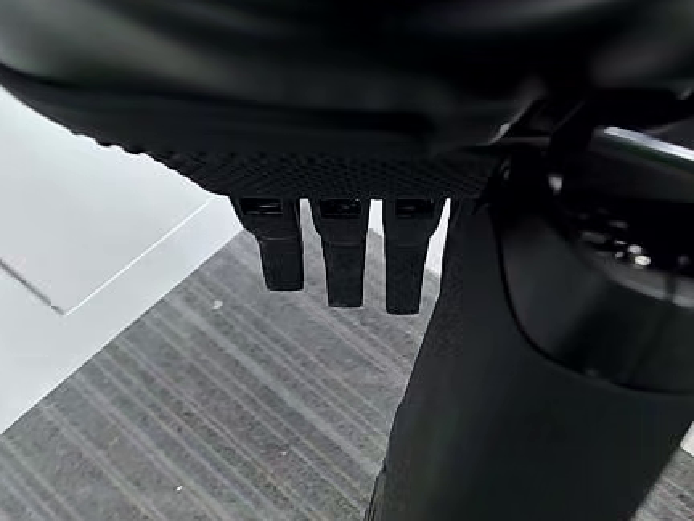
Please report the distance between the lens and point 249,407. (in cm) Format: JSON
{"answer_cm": 58.7}

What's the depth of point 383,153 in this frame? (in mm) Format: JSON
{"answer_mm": 63}

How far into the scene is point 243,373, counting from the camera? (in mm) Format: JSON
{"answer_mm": 608}

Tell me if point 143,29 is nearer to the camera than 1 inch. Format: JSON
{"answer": false}

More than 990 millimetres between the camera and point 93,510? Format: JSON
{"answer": false}

